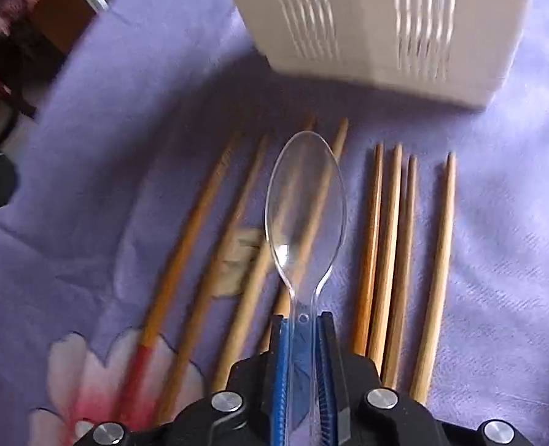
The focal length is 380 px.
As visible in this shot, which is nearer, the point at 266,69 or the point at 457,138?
the point at 457,138

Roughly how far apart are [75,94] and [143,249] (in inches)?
7.63

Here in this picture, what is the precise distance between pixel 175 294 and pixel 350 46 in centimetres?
15.4

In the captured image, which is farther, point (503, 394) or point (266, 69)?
point (266, 69)

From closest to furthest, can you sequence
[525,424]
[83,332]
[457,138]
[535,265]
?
[525,424], [535,265], [457,138], [83,332]

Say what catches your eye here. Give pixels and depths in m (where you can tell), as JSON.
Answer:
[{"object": "clear spoon", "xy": [305, 207]}, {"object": "chopsticks", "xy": [385, 262], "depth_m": 0.168}]

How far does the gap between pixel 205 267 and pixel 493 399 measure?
0.524ft

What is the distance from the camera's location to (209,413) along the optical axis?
0.239 feet

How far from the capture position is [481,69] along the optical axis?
130 millimetres

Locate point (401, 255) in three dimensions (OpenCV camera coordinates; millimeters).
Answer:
(60, 15, 170)

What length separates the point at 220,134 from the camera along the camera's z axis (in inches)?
8.98

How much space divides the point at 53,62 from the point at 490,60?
230.5 cm

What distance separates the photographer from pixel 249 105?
229mm

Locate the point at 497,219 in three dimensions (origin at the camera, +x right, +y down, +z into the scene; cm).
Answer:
(10.8, -0.2, 16.2)

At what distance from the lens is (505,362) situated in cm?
13.9

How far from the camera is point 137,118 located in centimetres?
26.0

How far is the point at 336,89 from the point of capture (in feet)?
0.703

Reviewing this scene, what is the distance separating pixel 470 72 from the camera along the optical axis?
13.5 cm
